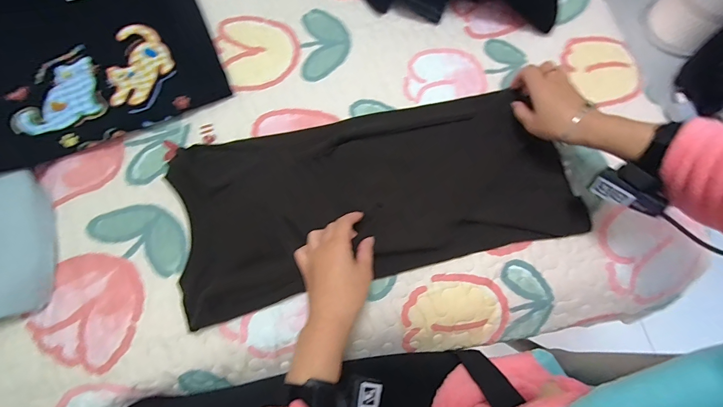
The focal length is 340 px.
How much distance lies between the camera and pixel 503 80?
0.512m

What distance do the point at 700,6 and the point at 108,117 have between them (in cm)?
155.2

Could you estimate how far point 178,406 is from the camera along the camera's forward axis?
0.552m

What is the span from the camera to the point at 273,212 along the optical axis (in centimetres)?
43.6

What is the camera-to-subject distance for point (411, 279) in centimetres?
43.1

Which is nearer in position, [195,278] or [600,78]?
[195,278]

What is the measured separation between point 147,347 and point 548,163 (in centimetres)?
56.0

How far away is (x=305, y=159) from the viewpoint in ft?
1.503

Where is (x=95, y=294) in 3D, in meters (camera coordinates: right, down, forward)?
(-0.325, 0.111, 0.419)

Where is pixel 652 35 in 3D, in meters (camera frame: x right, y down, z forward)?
(1.006, -0.581, 1.182)

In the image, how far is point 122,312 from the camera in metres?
0.417

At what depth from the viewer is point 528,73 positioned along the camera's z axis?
0.449 metres

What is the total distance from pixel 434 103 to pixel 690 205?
0.312 meters

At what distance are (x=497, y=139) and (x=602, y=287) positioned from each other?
0.232 m

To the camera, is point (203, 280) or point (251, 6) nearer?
point (203, 280)

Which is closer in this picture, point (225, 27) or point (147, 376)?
point (147, 376)

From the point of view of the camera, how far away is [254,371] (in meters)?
0.423

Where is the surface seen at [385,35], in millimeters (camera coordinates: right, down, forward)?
(38, -266, 542)

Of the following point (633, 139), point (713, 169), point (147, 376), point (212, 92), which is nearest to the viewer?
point (713, 169)

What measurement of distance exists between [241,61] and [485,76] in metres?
0.375

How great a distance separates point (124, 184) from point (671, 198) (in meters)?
0.655

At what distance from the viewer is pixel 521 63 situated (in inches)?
20.54

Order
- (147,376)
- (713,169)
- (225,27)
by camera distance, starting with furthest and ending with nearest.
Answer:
(225,27), (147,376), (713,169)
